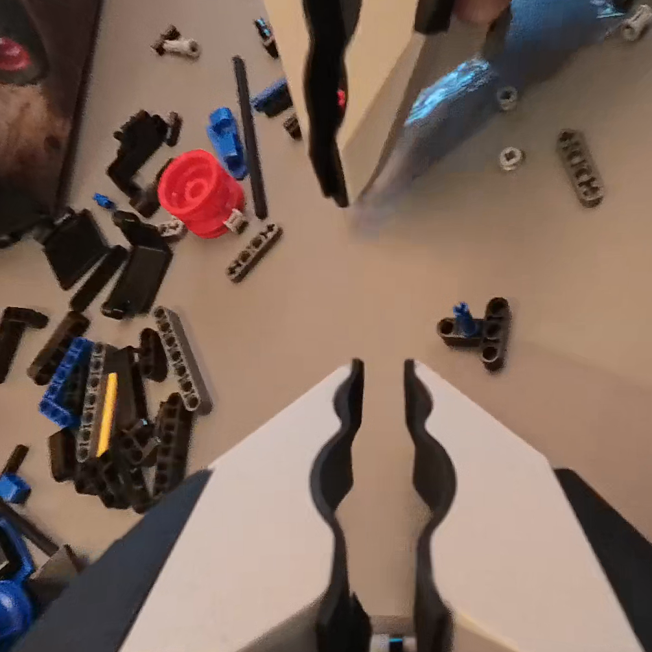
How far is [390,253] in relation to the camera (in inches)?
8.29

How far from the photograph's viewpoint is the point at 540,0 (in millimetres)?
225

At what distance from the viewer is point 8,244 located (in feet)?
1.058

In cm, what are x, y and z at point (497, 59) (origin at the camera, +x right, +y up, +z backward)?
(7.0, 10.2, -22.4)

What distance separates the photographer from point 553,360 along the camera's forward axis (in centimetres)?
16.5

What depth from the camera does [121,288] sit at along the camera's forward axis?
10.47 inches

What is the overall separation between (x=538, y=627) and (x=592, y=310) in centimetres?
13.1

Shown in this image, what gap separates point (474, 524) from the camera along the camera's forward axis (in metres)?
0.076

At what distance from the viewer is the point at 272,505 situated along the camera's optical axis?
0.276 feet

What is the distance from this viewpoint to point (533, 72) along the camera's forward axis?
21.3 cm

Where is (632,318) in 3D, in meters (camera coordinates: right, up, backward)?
(0.098, 0.002, -0.159)

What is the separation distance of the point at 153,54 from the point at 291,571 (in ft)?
1.066

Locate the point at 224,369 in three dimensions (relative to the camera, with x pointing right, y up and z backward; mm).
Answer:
(-41, -20, -225)

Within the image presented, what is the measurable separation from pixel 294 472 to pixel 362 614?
3.73 inches

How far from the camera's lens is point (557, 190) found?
189mm
